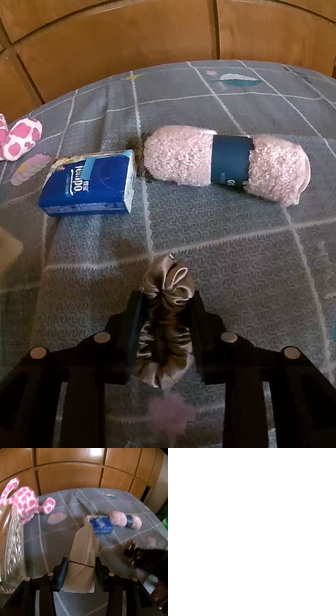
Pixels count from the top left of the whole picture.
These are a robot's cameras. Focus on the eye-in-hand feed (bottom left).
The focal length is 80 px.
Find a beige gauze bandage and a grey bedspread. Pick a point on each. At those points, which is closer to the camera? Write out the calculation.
Beige gauze bandage: at (83, 551), depth ≈ 10.8 cm
Grey bedspread: at (58, 538), depth ≈ 18.5 cm
Depths: 10.8 < 18.5
Answer: beige gauze bandage
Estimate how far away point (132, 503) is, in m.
0.366
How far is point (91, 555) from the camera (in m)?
0.107
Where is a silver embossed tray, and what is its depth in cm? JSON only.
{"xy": [13, 546], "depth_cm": 9.3}
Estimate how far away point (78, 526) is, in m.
0.212
